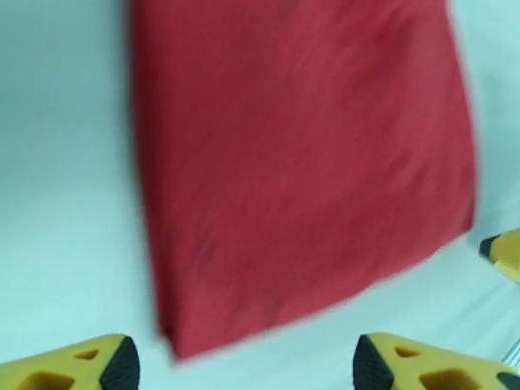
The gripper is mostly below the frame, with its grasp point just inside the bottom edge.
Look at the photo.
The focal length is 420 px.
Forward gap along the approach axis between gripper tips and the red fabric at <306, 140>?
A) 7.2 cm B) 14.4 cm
B
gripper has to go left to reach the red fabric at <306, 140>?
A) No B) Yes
A
